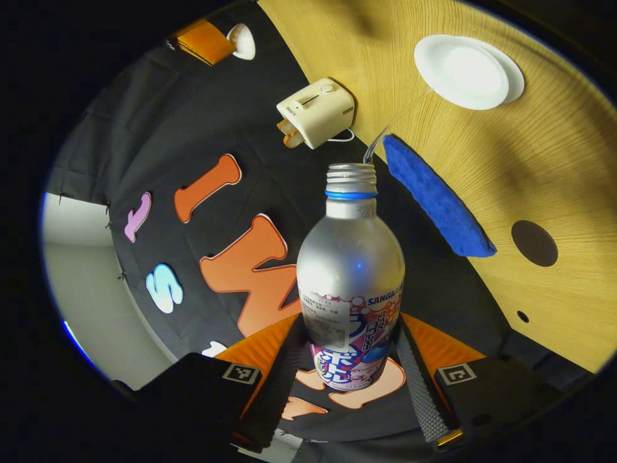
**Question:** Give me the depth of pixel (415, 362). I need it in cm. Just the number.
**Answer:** 6.9

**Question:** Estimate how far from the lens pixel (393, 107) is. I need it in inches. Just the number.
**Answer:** 11.0

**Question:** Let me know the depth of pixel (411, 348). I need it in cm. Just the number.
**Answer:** 8.2

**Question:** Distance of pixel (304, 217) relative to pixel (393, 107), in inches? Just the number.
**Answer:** 15.0

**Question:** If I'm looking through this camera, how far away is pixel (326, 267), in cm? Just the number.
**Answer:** 9.3

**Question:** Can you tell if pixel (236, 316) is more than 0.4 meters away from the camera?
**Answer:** Yep.

